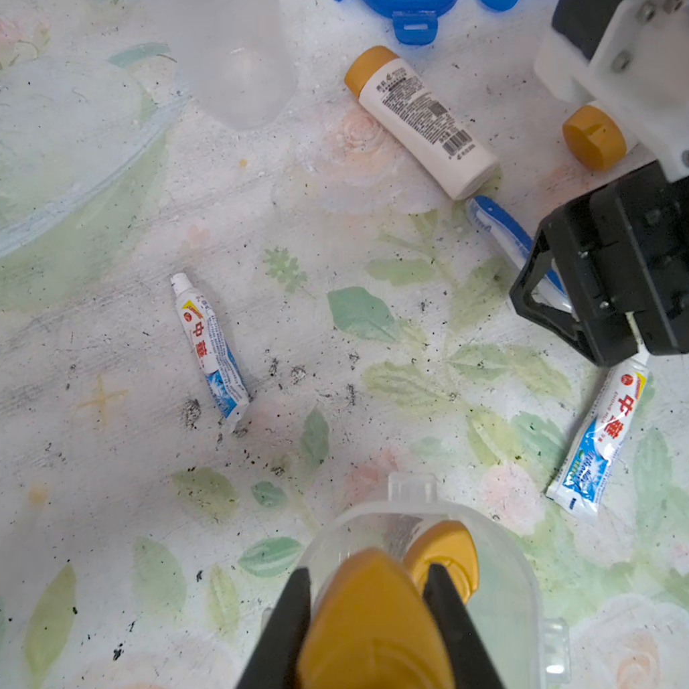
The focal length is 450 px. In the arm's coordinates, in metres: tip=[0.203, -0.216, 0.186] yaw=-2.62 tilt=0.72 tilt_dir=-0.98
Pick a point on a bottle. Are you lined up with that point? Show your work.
Bottle: at (373, 653)
Going straight down, the gripper lands at: (373, 595)
Offset right in the image: about 0.002 m
Offset up in the image: about 0.000 m
Image right, in the arm's axes = (cos(yaw), sin(yaw)) = (cos(-2.62), sin(-2.62)) = (-0.867, -0.498)
Image up, in the arm's axes = (-sin(yaw), cos(yaw)) = (0.498, -0.867)
Move = offset right * image right + offset up * image up = 0.002 * (-0.867, -0.498) + 0.000 * (0.498, -0.867) = (-0.002, -0.001) m
New position = tip + move = (0.203, -0.216) + (-0.002, -0.001) = (0.201, -0.217) m
Distance to move = sqrt((-0.002)^2 + (-0.001)^2) = 0.002 m
Lined up (within 0.02 m)? 0.002 < 0.02, so yes
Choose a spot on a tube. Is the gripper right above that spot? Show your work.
Tube: at (209, 347)
Going straight down, the gripper lands at: (373, 595)
Offset right in the image: about -0.108 m
Offset up in the image: about 0.089 m
Image right, in the arm's axes = (cos(yaw), sin(yaw)) = (cos(-2.62), sin(-2.62)) = (-0.867, -0.498)
Image up, in the arm's axes = (-sin(yaw), cos(yaw)) = (0.498, -0.867)
Move = offset right * image right + offset up * image up = -0.108 * (-0.867, -0.498) + 0.089 * (0.498, -0.867) = (0.138, -0.023) m
New position = tip + move = (0.203, -0.216) + (0.138, -0.023) = (0.341, -0.239) m
Distance to move = sqrt(0.138^2 + (-0.023)^2) = 0.140 m
Lined up (within 0.02 m)? 0.140 >= 0.02, so no
